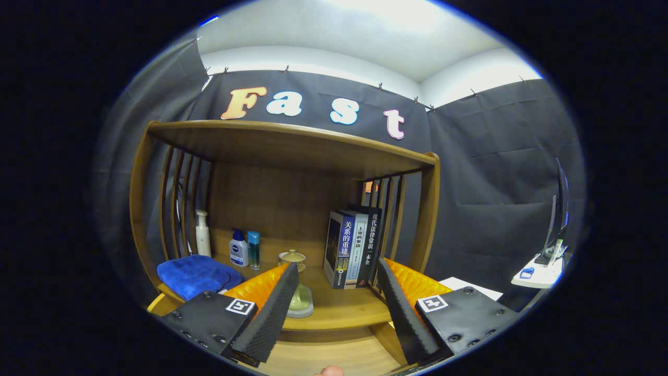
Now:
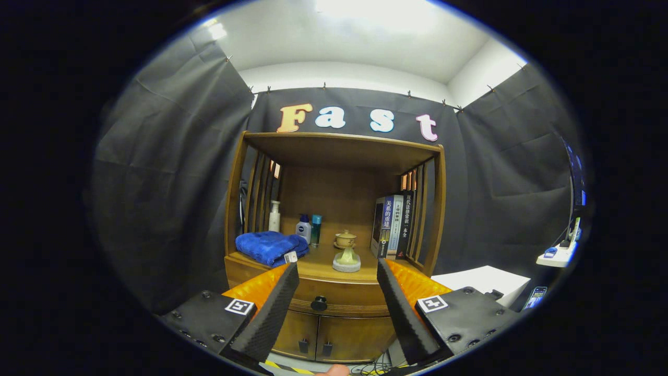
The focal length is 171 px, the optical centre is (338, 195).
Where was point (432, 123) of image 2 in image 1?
[400, 120]
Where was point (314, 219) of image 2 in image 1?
[250, 238]
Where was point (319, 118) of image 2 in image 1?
[272, 104]
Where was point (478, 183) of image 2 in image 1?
[443, 188]
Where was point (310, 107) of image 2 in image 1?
[264, 91]
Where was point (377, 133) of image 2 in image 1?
[337, 125]
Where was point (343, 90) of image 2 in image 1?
[306, 75]
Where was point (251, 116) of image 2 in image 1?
[198, 100]
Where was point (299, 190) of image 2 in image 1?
[232, 196]
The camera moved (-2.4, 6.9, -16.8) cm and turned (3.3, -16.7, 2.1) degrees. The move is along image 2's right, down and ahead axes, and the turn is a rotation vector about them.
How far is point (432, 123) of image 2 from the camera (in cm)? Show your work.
Same point in image 1: (400, 120)
Lens distortion: too large to triangulate
Depth by eye ≈ 116.3 cm
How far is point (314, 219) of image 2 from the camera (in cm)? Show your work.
Same point in image 1: (250, 238)
Lens distortion: too large to triangulate
Depth by eye ≈ 64.2 cm
